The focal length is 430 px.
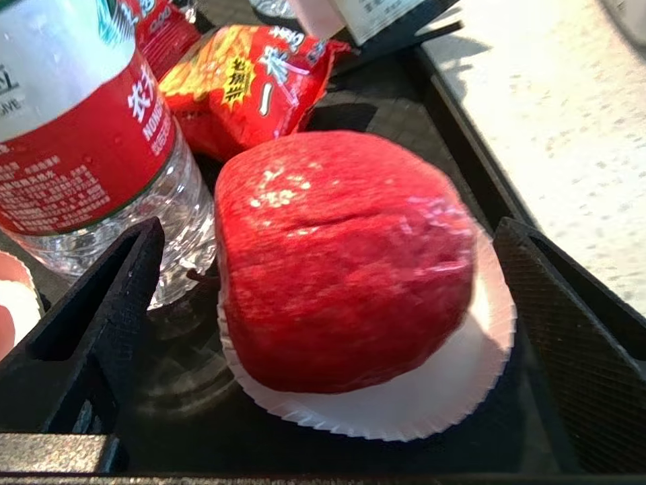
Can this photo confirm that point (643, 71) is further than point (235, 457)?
Yes

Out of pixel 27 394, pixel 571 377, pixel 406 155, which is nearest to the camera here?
pixel 27 394

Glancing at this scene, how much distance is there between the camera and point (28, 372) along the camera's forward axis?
0.224 feet

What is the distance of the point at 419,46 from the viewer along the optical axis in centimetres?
24.3

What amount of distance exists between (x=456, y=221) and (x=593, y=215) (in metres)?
0.11

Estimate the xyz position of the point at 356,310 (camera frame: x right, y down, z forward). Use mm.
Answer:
(8, 16, 105)

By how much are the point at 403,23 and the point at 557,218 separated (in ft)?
0.44

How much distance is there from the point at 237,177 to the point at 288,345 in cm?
4.8

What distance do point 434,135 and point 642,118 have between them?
0.10 m

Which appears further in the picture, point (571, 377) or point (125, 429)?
point (125, 429)

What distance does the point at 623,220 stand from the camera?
0.614 ft

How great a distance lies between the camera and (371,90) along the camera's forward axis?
0.792 ft

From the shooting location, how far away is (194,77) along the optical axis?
0.19 meters

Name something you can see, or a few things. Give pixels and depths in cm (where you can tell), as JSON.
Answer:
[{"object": "water bottle", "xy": [31, 122]}, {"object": "black tray", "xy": [463, 151], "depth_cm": 20.5}, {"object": "red snack packet", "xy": [246, 88], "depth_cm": 18.3}]

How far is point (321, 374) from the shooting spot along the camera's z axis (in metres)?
0.11

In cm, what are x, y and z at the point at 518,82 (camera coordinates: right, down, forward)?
(10.4, -8.6, 23.8)

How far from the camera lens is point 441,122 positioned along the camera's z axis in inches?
8.62

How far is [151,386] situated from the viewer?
16.1cm
